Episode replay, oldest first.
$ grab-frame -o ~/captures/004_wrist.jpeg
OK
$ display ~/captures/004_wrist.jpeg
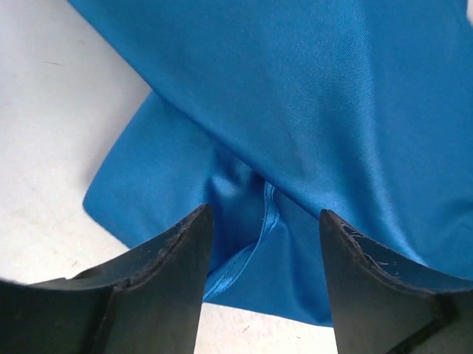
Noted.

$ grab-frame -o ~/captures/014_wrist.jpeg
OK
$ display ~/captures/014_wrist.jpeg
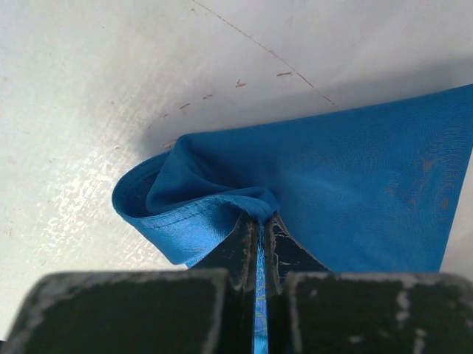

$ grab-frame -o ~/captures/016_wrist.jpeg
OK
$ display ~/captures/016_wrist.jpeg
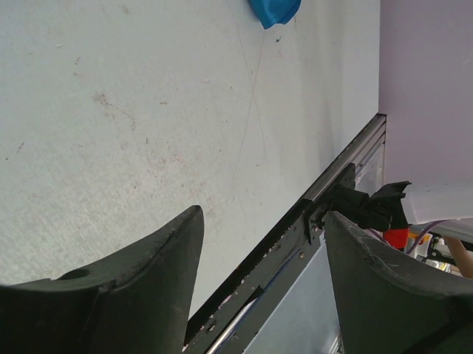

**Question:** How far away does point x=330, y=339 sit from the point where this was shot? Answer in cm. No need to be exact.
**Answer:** 82 cm

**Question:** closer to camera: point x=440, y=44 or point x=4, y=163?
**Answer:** point x=4, y=163

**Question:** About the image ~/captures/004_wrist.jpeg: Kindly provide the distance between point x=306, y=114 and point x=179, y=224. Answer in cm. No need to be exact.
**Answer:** 9 cm

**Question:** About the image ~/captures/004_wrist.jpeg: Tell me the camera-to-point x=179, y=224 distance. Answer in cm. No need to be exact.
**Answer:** 12 cm

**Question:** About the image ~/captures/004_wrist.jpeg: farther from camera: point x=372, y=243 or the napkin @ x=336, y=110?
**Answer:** the napkin @ x=336, y=110

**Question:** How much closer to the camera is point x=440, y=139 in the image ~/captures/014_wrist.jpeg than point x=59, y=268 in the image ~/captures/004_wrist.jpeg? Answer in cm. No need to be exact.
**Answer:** 7 cm

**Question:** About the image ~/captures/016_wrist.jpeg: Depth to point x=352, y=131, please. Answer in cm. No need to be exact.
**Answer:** 64 cm

